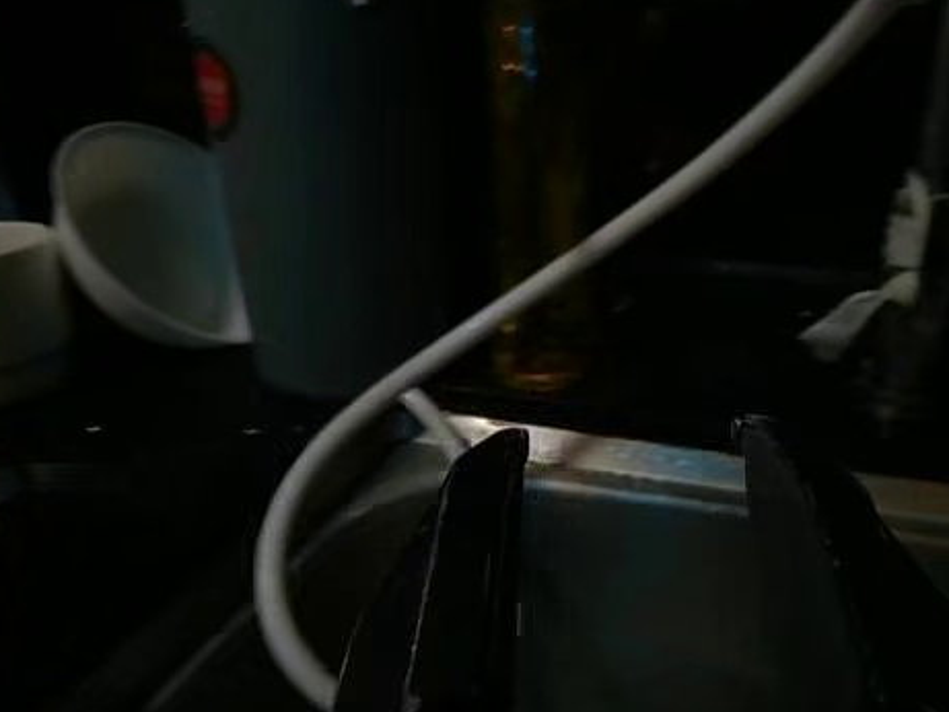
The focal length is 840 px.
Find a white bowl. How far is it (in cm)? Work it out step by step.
Location: (138, 196)
Edge pixels: (118, 122), (166, 343)
Span in pixels = sqrt((166 - 118)^2 + (343 - 122)^2) = 226 px
Real span: about 13.1 cm
Depth = focal length * real span / span in pixels = 840 * 13.1 / 226 = 48.7 cm
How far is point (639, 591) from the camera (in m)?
0.42
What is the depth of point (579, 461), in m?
0.42
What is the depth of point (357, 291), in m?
0.42
